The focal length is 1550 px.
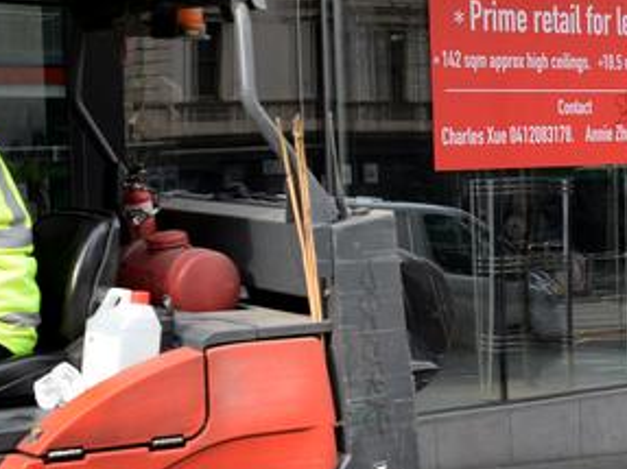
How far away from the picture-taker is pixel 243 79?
5.07 meters

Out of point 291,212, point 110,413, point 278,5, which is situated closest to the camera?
point 110,413

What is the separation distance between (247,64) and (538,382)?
20.3ft

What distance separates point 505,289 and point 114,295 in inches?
248

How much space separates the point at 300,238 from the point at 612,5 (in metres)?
6.78

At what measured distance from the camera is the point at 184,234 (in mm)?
5408

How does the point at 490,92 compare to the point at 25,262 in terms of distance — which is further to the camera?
the point at 490,92

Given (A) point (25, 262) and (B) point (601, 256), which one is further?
(B) point (601, 256)

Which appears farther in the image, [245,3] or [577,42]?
[577,42]

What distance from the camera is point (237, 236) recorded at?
5453 mm

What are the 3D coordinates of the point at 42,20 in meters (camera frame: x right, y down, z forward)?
(-1.51, -1.19, 8.63)

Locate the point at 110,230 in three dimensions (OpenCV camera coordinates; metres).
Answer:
(-0.65, -0.01, 4.93)

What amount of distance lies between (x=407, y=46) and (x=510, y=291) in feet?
6.00

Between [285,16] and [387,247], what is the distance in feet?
15.9

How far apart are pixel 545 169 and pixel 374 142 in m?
1.39

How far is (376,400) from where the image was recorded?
5030 millimetres

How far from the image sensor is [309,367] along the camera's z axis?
15.9 ft

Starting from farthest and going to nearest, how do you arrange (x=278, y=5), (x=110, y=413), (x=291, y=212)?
(x=278, y=5), (x=291, y=212), (x=110, y=413)

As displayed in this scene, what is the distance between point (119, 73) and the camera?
8654 mm

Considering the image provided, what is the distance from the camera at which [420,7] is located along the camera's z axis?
33.7 feet

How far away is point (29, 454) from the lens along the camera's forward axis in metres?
4.27

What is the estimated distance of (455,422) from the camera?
10059 millimetres

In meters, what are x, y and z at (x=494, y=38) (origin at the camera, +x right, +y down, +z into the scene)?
(1.20, -1.30, 10.56)
